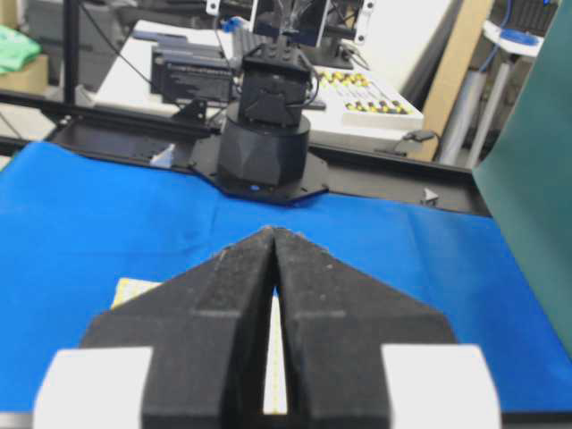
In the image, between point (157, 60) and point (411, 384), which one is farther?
point (157, 60)

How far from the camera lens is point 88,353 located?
79mm

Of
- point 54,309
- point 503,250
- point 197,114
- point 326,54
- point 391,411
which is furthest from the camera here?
point 326,54

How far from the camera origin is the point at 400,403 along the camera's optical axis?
0.078 meters

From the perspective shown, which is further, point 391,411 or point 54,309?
point 54,309

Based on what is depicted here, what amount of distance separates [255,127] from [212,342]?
2.348 feet

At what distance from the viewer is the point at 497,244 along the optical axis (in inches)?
32.49

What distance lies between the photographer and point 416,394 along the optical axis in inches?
3.09

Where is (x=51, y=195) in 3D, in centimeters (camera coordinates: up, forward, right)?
(3.5, 73.6, -29.3)

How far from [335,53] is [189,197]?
0.876m

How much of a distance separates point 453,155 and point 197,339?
9.932 ft

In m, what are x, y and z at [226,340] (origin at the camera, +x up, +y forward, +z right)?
(-0.017, 0.083, -0.008)

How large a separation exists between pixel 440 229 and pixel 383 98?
20.10 inches

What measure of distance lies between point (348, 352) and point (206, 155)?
810 millimetres

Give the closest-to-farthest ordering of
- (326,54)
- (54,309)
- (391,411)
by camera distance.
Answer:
1. (391,411)
2. (54,309)
3. (326,54)

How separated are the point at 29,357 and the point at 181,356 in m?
0.475

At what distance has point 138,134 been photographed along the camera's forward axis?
964 mm

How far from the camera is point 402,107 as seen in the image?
4.033 ft

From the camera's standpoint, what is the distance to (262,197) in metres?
0.795

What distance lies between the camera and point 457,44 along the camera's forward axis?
252.4 centimetres

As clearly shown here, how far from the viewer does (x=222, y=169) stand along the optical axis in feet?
2.748

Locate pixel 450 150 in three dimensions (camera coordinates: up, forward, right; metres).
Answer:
(0.366, 2.939, 0.848)

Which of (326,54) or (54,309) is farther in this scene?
(326,54)
